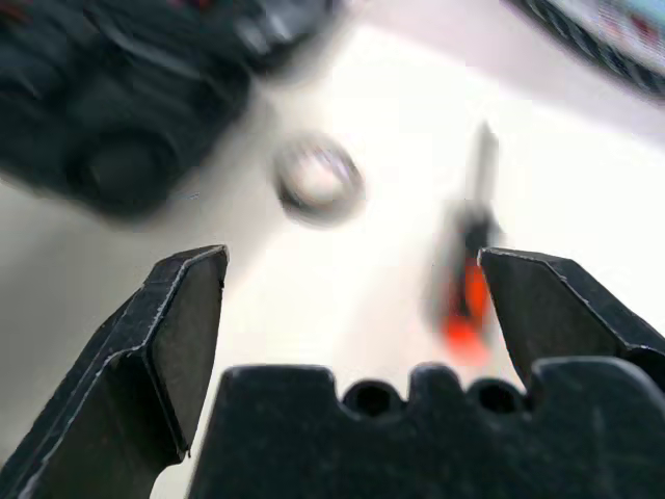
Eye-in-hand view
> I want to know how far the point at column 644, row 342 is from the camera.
60 millimeters
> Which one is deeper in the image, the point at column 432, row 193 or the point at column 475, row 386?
The point at column 432, row 193
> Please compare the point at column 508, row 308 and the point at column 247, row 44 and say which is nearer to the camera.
The point at column 508, row 308
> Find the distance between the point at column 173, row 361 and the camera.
67 millimeters
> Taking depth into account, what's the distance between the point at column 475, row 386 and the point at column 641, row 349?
25 millimeters
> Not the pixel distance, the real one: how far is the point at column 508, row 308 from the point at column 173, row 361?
71 millimeters
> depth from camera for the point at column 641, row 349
59 millimeters
